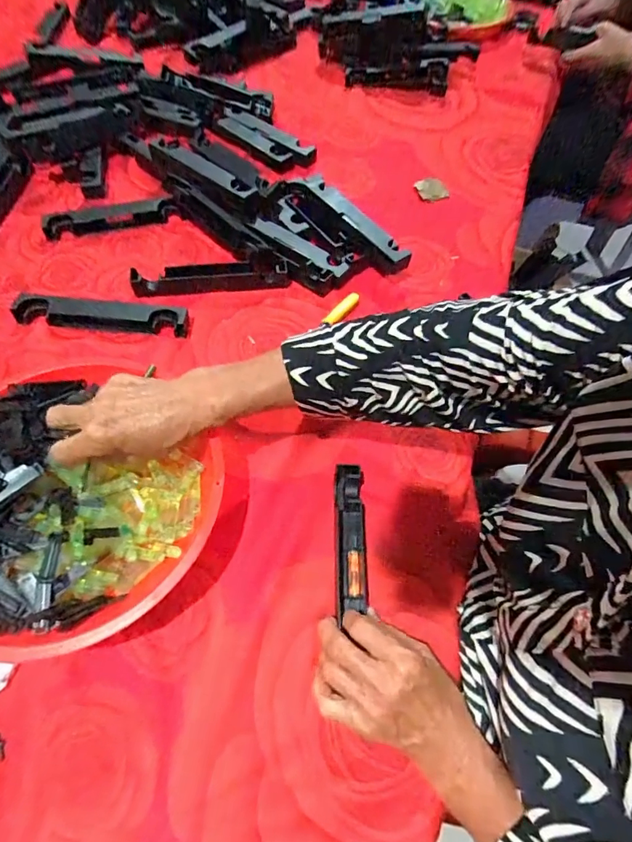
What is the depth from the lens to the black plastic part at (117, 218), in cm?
62.0
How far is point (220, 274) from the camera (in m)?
0.546
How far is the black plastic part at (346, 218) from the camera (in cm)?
61.5
